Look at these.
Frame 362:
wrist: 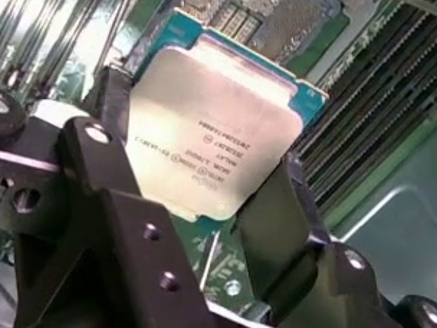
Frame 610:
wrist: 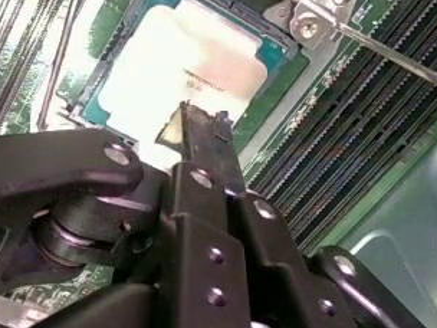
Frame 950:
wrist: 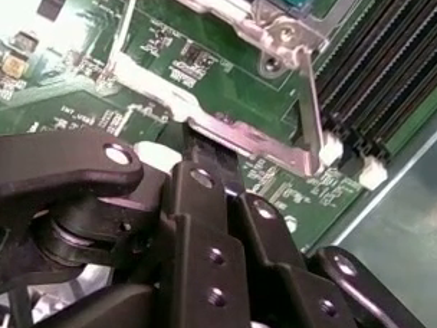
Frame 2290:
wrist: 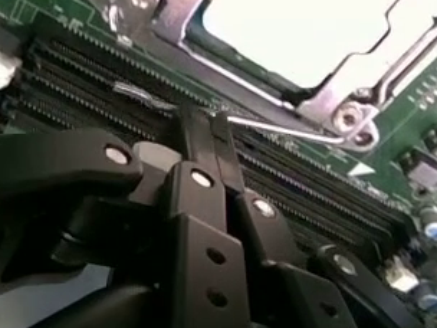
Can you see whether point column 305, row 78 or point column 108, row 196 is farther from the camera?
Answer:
point column 305, row 78
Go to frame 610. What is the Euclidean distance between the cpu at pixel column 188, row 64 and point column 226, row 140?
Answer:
3.3 centimetres
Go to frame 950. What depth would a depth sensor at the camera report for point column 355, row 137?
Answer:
20.5 centimetres
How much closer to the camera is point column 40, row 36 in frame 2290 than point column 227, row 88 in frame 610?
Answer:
3.3 centimetres
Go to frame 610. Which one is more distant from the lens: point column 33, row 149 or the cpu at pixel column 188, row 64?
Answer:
the cpu at pixel column 188, row 64
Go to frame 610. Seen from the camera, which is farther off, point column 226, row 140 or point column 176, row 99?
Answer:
point column 176, row 99
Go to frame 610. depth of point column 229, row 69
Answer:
17.8 centimetres
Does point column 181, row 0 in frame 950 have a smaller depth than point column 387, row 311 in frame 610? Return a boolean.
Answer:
false
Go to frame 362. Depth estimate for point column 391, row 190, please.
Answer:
23.8 centimetres
